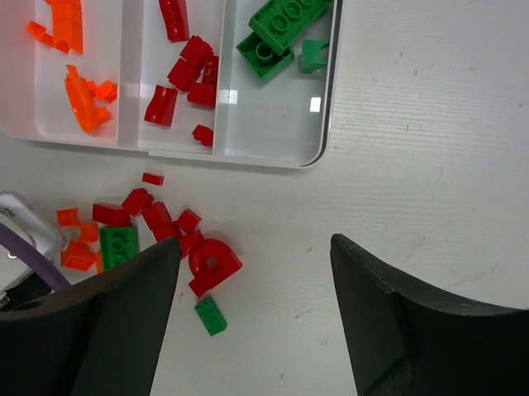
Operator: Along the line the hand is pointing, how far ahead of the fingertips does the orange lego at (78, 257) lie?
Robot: 71 mm
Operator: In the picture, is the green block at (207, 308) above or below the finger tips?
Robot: below
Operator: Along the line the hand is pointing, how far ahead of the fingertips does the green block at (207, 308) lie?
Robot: 33 mm
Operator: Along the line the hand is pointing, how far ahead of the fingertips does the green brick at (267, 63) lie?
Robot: 162 mm
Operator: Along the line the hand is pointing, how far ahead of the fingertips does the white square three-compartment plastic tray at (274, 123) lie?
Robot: 143 mm
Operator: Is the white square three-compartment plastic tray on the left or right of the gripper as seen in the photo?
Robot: right
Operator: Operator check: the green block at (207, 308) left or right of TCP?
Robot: left
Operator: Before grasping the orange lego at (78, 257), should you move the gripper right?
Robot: nope
